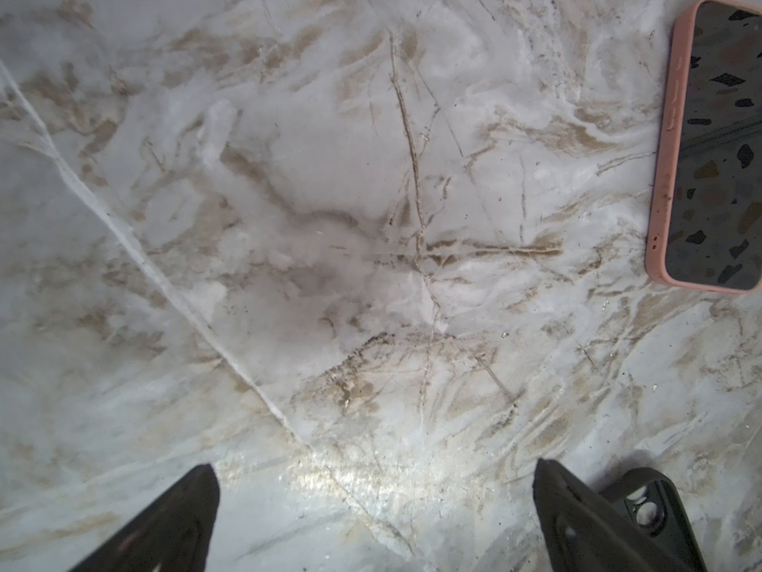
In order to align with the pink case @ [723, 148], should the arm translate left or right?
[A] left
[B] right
B
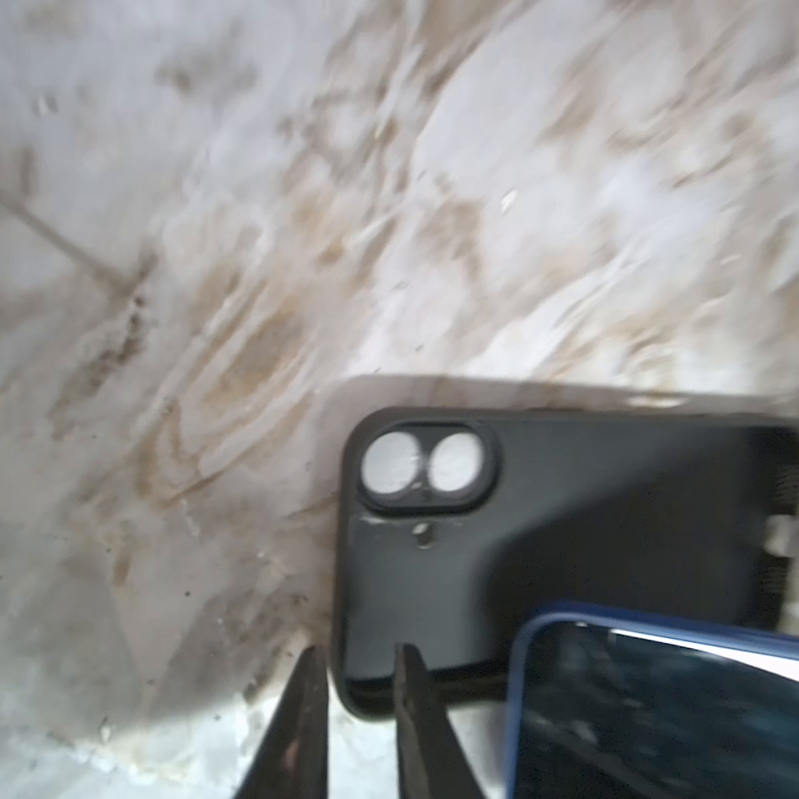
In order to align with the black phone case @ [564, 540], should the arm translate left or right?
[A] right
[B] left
A
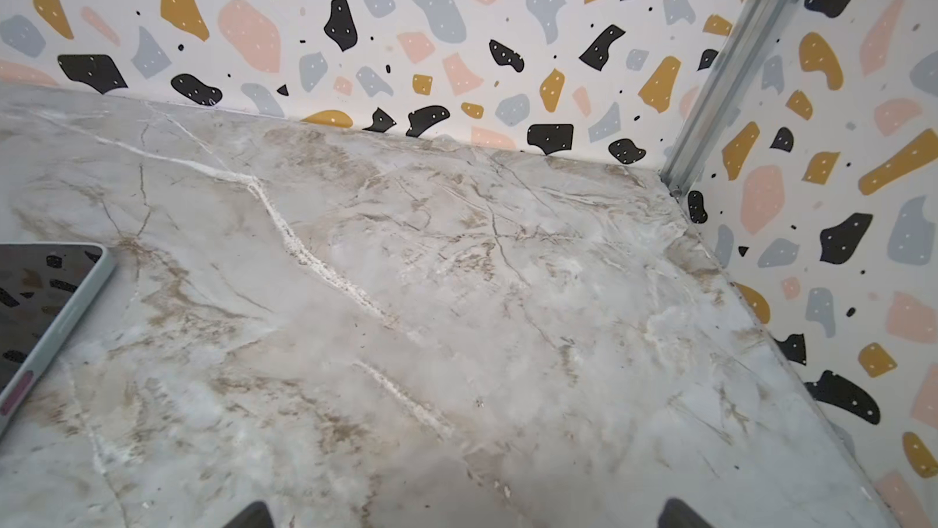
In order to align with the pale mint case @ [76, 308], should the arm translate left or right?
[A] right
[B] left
B
